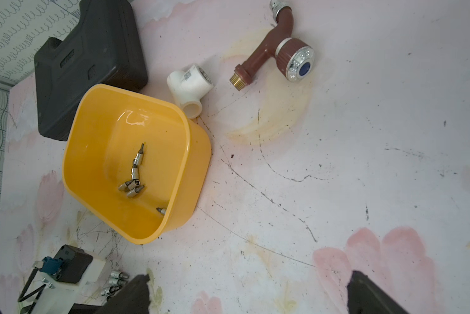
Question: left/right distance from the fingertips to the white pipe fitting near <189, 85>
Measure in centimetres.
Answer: 8.0 centimetres left

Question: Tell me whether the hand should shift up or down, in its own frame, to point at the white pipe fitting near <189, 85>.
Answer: up

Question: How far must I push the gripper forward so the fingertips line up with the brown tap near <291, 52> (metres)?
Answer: 0.191 metres

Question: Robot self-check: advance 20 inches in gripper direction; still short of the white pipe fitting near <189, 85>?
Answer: no

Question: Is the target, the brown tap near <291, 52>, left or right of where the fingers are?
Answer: right

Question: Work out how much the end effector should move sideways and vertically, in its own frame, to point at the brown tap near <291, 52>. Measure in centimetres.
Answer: 4.7 centimetres right / 8.5 centimetres up

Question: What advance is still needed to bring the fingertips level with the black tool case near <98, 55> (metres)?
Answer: 0.307 metres

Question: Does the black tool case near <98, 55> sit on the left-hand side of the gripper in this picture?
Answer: yes

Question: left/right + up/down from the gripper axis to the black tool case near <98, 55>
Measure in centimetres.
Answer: 23.7 centimetres left / 8.1 centimetres up

